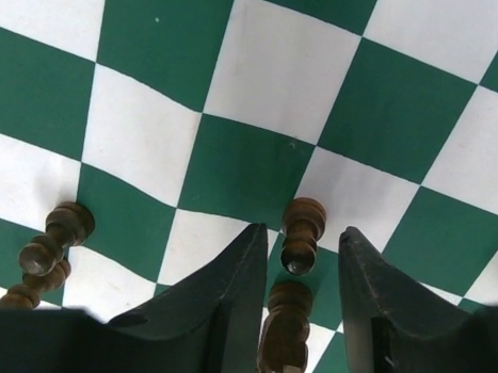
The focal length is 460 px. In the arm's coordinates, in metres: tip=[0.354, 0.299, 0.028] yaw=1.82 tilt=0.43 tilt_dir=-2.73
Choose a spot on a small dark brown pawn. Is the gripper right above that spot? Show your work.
Small dark brown pawn: pixel (303, 214)
Where the gripper would land: (299, 234)
Error right in the picture ≈ 0.001 m
Error up in the picture ≈ 0.004 m
Picture right, in the arm's axes = (cos(yaw), sin(yaw)) = (cos(1.82), sin(1.82)) = (-0.247, 0.969)
Picture up, in the arm's axes = (-sin(yaw), cos(yaw)) = (-0.969, -0.247)
Move = error right · picture right + error up · picture up = 0.001 · (-0.247, 0.969) + 0.004 · (-0.969, -0.247) = (-0.004, 0.000) m
New position = tip + move = (0.354, 0.299) + (-0.004, 0.000) = (0.350, 0.299) m
Distance to move = √((-0.004)² + 0.000²) = 0.004 m
Lined up (within 0.02 m)? 0.004 < 0.02, so yes
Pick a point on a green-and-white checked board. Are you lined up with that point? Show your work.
Green-and-white checked board: pixel (196, 68)
Where the gripper would land: (299, 234)
Error right in the picture ≈ -0.030 m
Error up in the picture ≈ 0.051 m
Picture right, in the arm's axes = (cos(yaw), sin(yaw)) = (cos(1.82), sin(1.82)) = (-0.247, 0.969)
Picture up, in the arm's axes = (-sin(yaw), cos(yaw)) = (-0.969, -0.247)
Move = error right · picture right + error up · picture up = -0.030 · (-0.247, 0.969) + 0.051 · (-0.969, -0.247) = (-0.042, -0.042) m
New position = tip + move = (0.354, 0.299) + (-0.042, -0.042) = (0.312, 0.257) m
Distance to move = √((-0.042)² + (-0.042)²) = 0.059 m
Lined up (within 0.02 m)? 0.059 ≥ 0.02, so no
